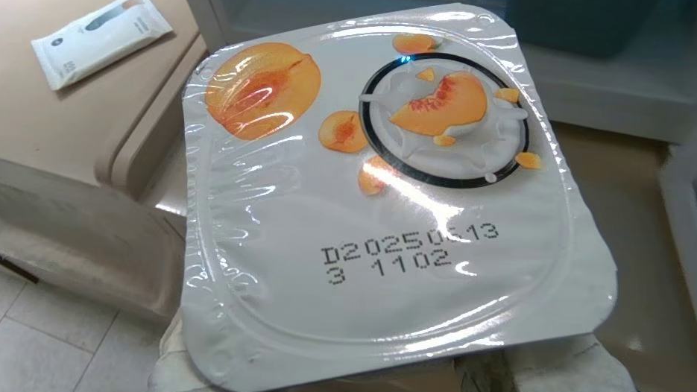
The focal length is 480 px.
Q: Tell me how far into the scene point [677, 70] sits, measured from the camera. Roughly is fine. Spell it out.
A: three hundred five millimetres
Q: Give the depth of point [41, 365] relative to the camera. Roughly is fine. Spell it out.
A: one thousand two hundred twenty-three millimetres
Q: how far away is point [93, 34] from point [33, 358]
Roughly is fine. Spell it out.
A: one thousand one hundred thirty-two millimetres
